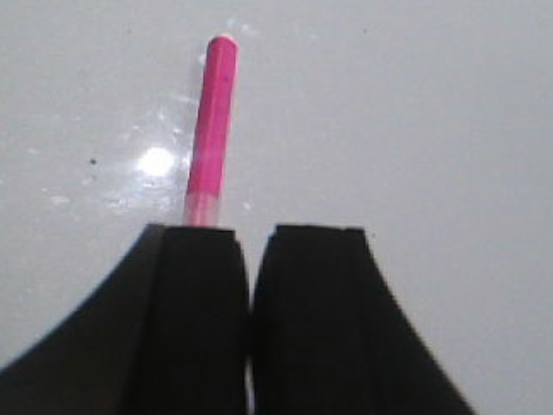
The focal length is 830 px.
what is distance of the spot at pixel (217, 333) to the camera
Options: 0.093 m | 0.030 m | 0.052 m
0.093 m
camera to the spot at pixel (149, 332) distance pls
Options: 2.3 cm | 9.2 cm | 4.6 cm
9.2 cm
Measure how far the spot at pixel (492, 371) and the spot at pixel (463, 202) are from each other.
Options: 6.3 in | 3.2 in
3.2 in
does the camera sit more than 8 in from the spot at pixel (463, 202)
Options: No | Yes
Yes
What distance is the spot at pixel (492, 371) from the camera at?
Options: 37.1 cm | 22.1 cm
37.1 cm
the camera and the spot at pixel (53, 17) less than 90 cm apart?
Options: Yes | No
Yes
